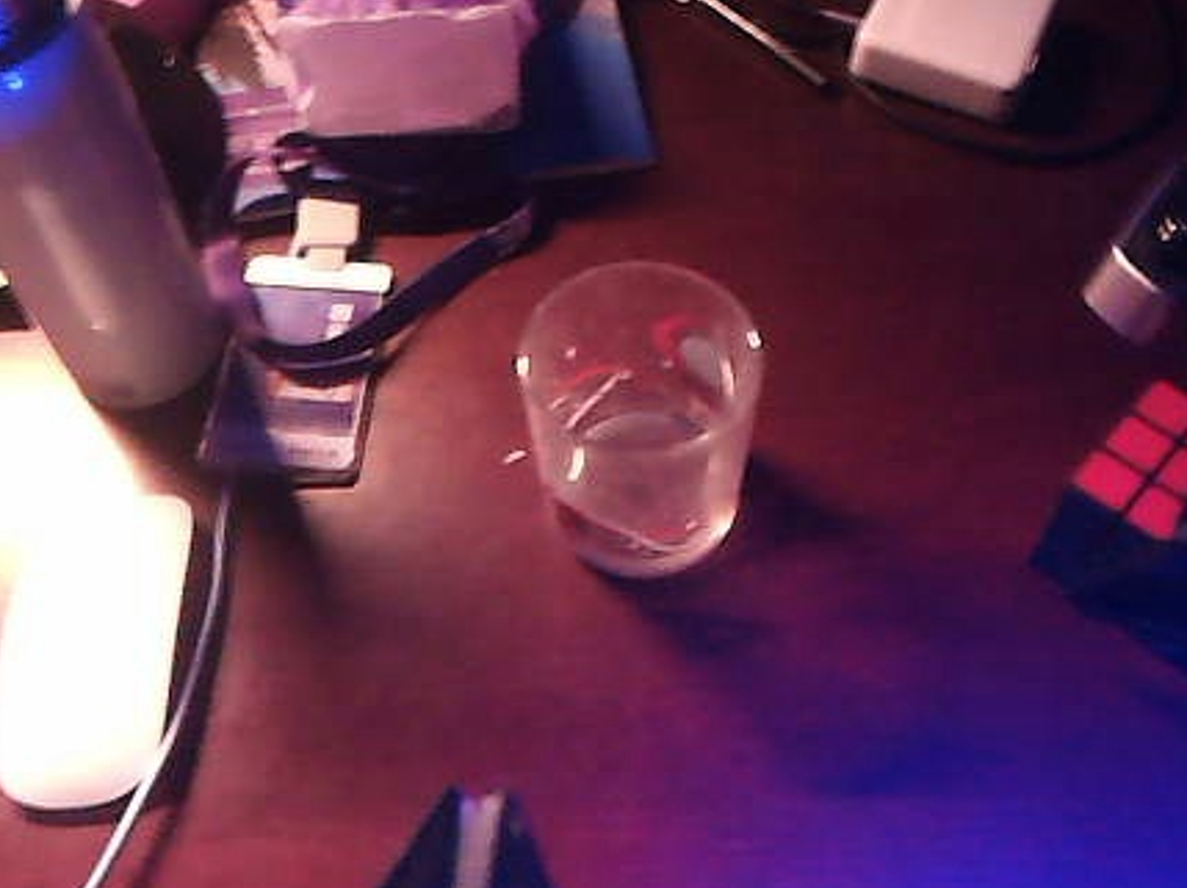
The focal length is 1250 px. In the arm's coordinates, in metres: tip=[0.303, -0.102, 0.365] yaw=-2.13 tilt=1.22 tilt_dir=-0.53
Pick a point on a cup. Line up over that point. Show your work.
Cup: at (637, 416)
Spot straight below the gripper: below the picture
Offset right in the picture: about -0.001 m
Offset up in the picture: about 0.251 m
Picture right, in the arm's axes = (cos(yaw), sin(yaw)) = (cos(-2.13), sin(-2.13)) = (-0.531, -0.848)
Picture up, in the arm's axes = (-sin(yaw), cos(yaw)) = (0.848, -0.531)
Move = offset right * picture right + offset up * picture up = -0.001 * (-0.531, -0.848) + 0.251 * (0.848, -0.531) = (0.213, -0.132) m
Goal = tip + move = (0.303, -0.102) + (0.213, -0.132) = (0.516, -0.234) m
Length of the move = sqrt(0.213^2 + (-0.132)^2) = 0.251 m
Lined up already (within 0.02 m)? 0.251 >= 0.02, so no
